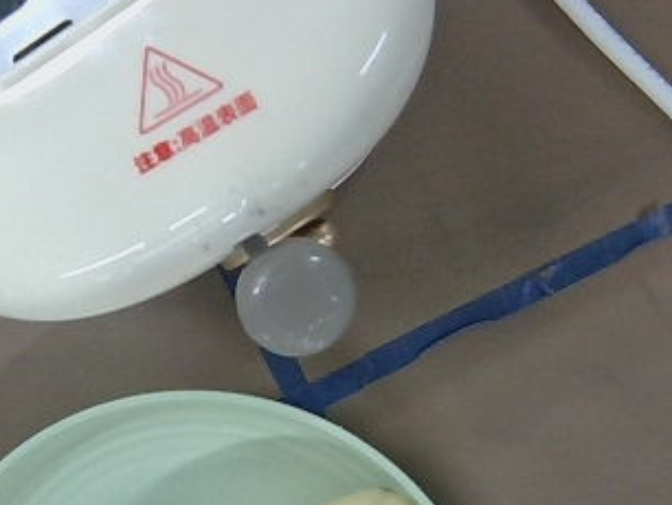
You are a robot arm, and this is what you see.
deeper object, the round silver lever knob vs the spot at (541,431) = The spot at (541,431)
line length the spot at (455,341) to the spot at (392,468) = 5 cm
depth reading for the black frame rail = Not in the image
